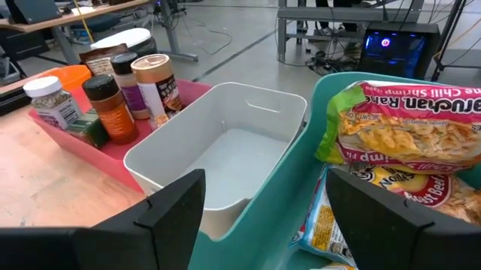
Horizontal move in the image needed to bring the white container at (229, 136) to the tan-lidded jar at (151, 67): left.
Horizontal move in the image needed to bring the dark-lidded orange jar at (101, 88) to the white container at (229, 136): right.
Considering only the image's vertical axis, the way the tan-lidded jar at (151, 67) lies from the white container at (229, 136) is up.
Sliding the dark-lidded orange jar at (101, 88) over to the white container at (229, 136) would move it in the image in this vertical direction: down.
